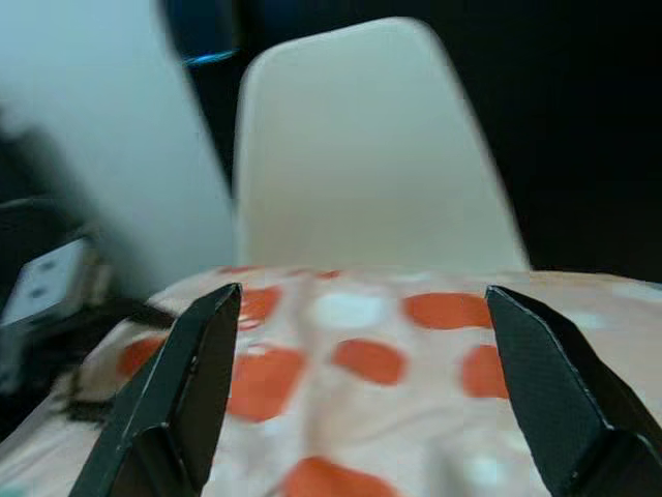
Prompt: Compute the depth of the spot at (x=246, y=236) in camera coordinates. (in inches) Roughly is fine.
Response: 21 inches

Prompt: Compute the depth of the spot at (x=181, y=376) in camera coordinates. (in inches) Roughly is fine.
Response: 3 inches

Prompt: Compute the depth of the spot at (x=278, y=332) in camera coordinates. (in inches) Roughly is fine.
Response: 12 inches

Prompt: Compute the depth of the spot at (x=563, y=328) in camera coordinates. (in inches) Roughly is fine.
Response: 3 inches

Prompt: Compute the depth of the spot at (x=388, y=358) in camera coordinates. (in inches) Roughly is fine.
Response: 11 inches

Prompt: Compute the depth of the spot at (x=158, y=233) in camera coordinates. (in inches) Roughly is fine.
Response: 35 inches

